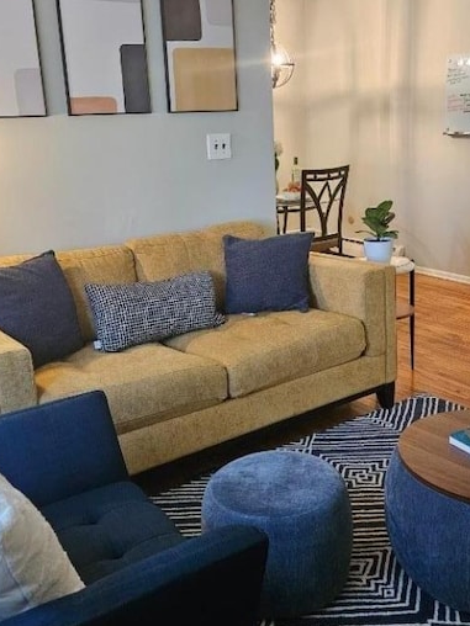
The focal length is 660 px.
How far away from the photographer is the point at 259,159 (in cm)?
354

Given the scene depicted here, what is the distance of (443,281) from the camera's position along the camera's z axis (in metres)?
5.44

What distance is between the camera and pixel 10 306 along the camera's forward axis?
8.16ft

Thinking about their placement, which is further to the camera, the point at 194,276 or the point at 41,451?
the point at 194,276

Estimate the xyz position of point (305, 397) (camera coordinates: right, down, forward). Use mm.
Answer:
(296, 352, 2778)

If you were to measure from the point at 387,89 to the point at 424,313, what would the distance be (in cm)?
219

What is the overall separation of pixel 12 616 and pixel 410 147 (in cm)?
517

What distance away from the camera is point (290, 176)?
6558 millimetres

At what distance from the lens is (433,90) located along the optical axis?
522 centimetres

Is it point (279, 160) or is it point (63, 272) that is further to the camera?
point (279, 160)

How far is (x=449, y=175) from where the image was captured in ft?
17.2

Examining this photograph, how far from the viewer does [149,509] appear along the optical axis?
1.73 meters

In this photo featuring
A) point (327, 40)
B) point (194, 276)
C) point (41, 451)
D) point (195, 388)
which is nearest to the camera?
point (41, 451)

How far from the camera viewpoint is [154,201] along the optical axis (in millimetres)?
3269

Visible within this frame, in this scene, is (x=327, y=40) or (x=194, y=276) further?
(x=327, y=40)

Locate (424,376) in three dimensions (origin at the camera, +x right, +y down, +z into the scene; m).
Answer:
(1.01, 0.34, 3.47)

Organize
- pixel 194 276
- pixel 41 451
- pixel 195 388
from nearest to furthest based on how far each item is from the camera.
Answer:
pixel 41 451 < pixel 195 388 < pixel 194 276

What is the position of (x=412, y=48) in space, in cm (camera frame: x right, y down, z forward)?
(146, -217, 530)

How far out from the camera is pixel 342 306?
3000mm

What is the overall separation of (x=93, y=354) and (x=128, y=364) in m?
0.22

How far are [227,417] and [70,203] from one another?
4.07 feet

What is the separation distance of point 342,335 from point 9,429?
4.90 feet

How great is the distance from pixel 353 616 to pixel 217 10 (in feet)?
8.99
